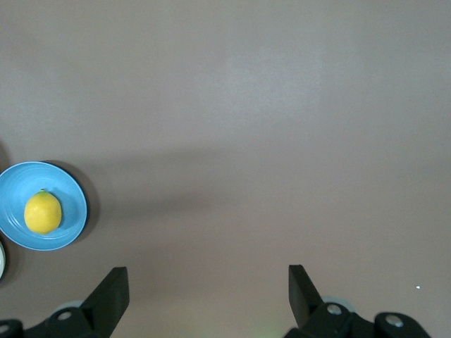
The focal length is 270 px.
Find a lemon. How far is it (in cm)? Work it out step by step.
Position in the image: (43, 213)
Opposite edges: (29, 199), (56, 227)
Size in the image = sqrt((56 - 29)^2 + (227 - 199)^2) = 39 px
Real size ≈ 7.7 cm
Distance = focal length * real size / size in the image = 270 * 7.7 / 39 = 53.3 cm
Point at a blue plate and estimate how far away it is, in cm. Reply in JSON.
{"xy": [22, 179], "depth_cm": 57.3}
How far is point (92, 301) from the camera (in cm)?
11.4
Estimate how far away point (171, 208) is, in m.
0.61
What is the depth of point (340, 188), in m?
0.61
